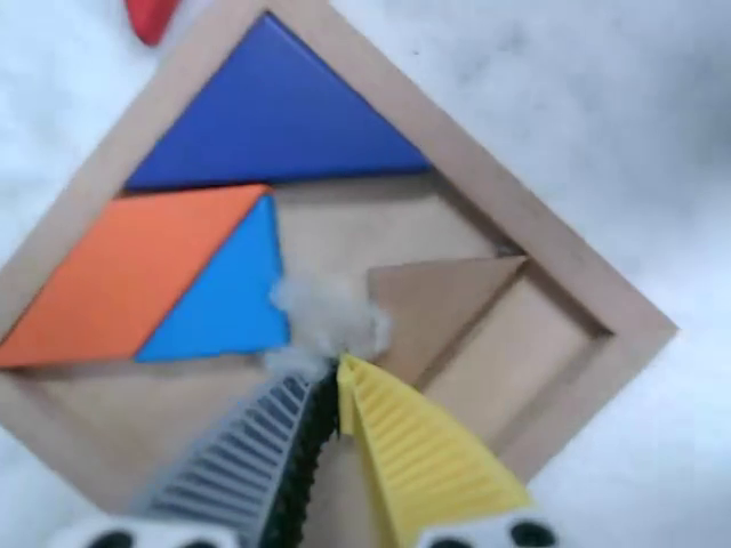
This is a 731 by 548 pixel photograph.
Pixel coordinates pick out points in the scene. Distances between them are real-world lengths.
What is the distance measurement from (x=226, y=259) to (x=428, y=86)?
0.196 ft

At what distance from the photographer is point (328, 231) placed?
121mm

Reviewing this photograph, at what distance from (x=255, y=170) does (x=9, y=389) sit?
3.30 inches

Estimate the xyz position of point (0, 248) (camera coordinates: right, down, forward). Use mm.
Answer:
(-89, -7, 126)

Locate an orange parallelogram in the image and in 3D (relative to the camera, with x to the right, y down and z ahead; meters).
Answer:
(125, 280), at (-0.053, 0.001, 0.114)

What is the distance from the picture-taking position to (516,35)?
11.5 cm

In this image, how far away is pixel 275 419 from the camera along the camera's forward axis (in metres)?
0.103

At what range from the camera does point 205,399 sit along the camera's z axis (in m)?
0.126

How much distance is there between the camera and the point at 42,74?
0.400ft

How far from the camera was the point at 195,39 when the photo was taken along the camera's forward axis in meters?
0.109

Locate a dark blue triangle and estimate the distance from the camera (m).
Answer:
(280, 120), 0.109 m

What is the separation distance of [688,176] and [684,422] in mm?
57

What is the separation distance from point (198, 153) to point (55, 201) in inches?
1.35

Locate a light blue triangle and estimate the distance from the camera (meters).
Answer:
[229, 296], 0.113 meters

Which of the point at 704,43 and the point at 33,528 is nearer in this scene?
the point at 704,43

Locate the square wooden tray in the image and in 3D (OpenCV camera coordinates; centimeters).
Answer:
(549,242), at (4.0, -0.7, 11.1)

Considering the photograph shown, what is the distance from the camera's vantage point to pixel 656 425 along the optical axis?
0.122 meters

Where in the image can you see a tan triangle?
(439, 303)

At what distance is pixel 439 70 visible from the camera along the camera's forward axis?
116 mm

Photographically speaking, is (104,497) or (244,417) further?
(104,497)

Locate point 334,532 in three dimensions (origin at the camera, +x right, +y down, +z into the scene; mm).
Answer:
(-8, 63, 128)
